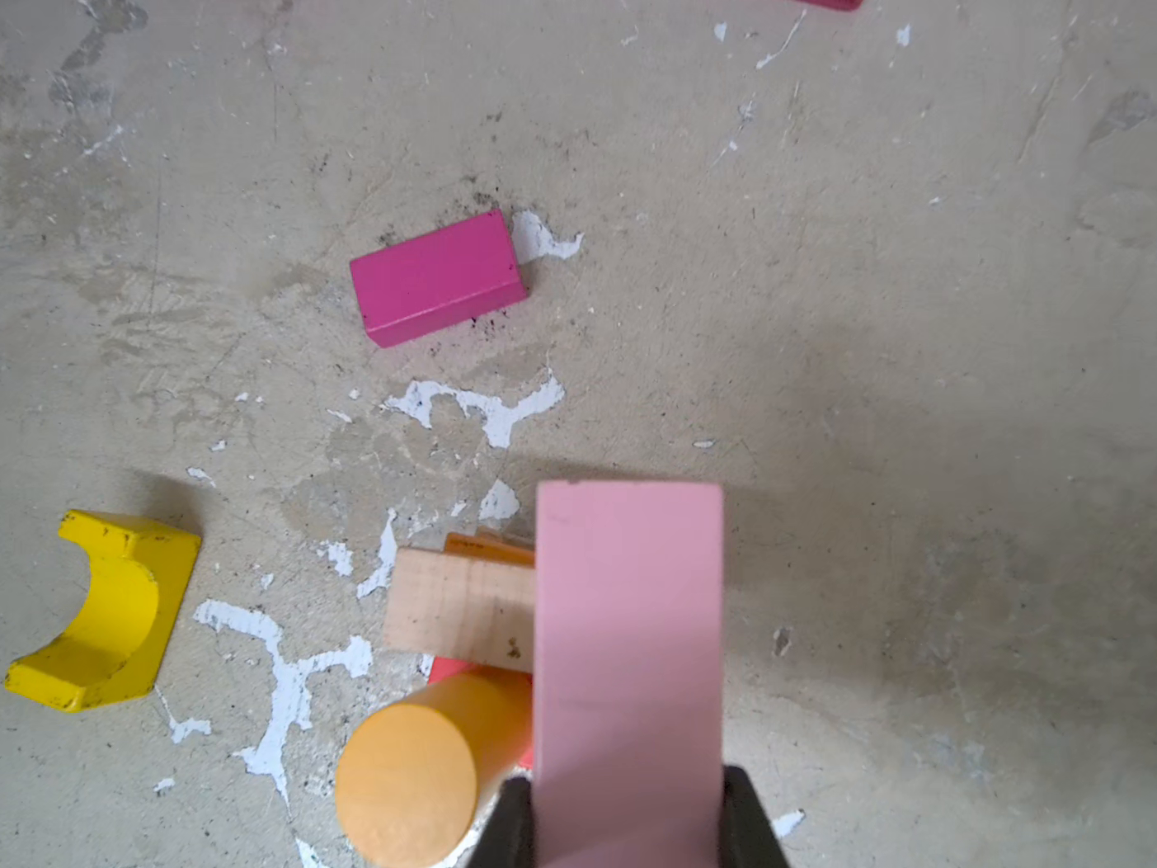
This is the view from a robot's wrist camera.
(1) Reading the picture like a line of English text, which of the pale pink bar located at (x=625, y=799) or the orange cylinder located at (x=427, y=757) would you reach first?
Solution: the orange cylinder
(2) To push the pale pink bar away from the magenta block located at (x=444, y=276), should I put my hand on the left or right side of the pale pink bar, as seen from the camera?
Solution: left
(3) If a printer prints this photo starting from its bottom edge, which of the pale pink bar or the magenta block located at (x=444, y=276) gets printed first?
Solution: the pale pink bar
